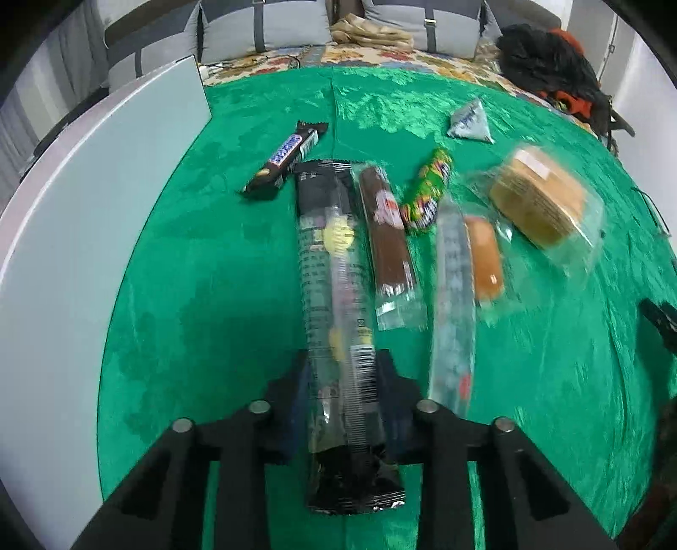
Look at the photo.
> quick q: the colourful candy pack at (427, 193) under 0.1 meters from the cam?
no
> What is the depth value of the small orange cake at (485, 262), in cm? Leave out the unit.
13
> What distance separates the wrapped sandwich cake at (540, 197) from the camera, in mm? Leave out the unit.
131
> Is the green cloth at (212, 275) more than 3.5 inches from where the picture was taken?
yes
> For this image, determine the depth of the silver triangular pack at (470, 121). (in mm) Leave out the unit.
204
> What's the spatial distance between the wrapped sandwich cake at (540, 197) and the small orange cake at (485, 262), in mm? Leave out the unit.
70
